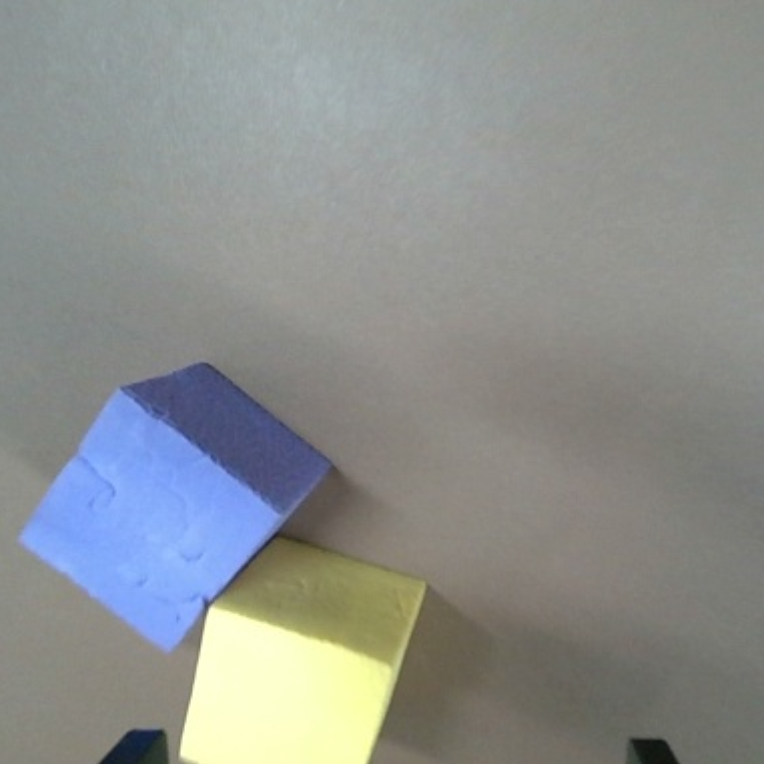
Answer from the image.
Query: Suppose a fan blew on the purple block seen at (x=185, y=476) from the side that faces the centre of the picture. Which way would it get pushed, left or right?
[A] right [B] left
Result: B
Query: If the purple block seen at (x=185, y=476) were nudged slightly to the left from the camera's view, would the purple block seen at (x=185, y=476) and the yellow block seen at (x=309, y=630) end up closer together or further apart?
[A] closer together [B] further apart
Result: B
